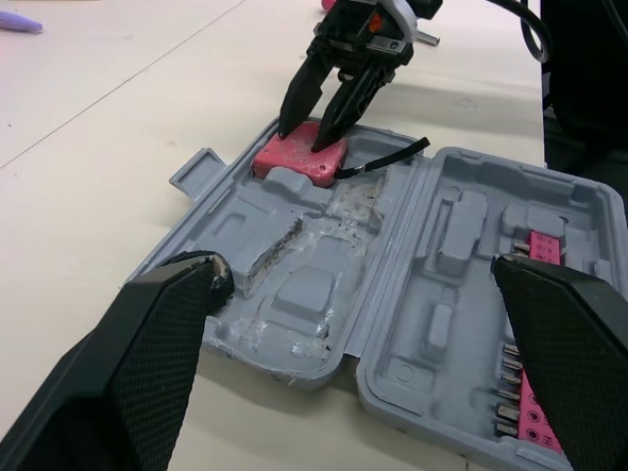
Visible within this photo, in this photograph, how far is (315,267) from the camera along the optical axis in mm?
242

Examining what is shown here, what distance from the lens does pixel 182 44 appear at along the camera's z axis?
489mm

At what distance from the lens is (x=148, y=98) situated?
401mm

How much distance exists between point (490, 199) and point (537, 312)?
0.700 feet

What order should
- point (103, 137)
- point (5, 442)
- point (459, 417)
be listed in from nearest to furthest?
point (5, 442)
point (459, 417)
point (103, 137)

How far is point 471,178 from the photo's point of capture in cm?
29.1

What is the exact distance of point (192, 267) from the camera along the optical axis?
89 mm

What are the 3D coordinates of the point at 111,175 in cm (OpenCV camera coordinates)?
(-15.3, -4.5, 31.8)

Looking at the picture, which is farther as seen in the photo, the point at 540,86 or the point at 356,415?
the point at 540,86

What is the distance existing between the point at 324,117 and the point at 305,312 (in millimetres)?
142

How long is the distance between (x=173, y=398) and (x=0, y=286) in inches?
9.16

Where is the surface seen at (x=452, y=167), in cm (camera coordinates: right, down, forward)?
(9.8, -4.8, 29.5)

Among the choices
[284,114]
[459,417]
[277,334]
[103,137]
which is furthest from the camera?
[103,137]

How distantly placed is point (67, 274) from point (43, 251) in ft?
0.099

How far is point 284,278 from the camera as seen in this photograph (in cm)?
23.6

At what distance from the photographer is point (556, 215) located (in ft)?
0.824

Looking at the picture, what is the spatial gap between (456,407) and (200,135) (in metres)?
0.283

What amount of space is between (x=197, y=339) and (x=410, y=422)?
0.114 meters

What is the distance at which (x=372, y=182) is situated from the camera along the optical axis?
293 mm

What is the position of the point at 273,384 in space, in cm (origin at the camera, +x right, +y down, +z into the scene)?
(-1.9, 7.2, 20.1)

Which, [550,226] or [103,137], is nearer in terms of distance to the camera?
[550,226]

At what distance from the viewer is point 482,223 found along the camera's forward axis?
252mm
